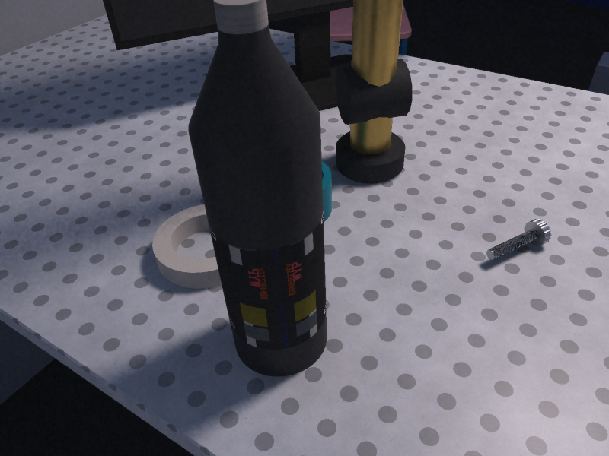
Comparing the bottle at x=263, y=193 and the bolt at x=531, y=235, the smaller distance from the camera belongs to the bottle.
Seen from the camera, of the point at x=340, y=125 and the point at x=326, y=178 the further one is the point at x=340, y=125.
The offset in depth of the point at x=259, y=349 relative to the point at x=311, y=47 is -420 mm.
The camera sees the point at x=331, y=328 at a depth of 502 mm.
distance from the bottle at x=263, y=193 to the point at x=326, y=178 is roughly 284 mm
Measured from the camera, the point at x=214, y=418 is 437 mm away.
